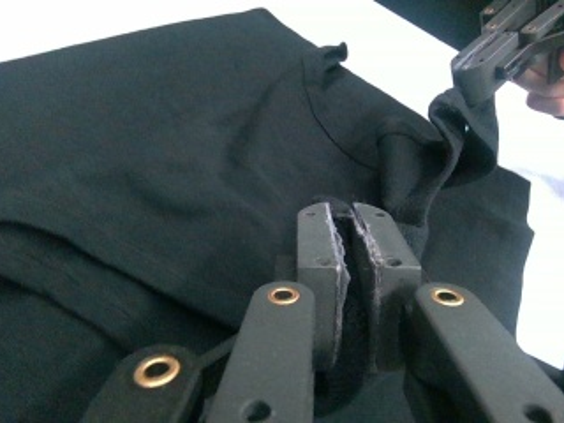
Input: Please tell me the depth of the garment at (154, 150) as seen from the camera. (Unit: inches)
Output: 8.9 in
Input: Please tell me the depth of the surface at (25, 170) as seen from the camera. (Unit: inches)
Output: 7.6 in
Input: Please tell me the depth of the surface at (483, 138) as seen from the camera. (Unit: inches)
Output: 8.2 in
Input: Please tell me the depth of the surface at (66, 367) as seen from the camera. (Unit: inches)
Output: 5.7 in
Input: Please tell me the depth of the surface at (66, 205) as seen from the camera. (Unit: inches)
Output: 7.3 in
Input: Please tell me the depth of the surface at (194, 326) as seen from the camera. (Unit: inches)
Output: 6.6 in
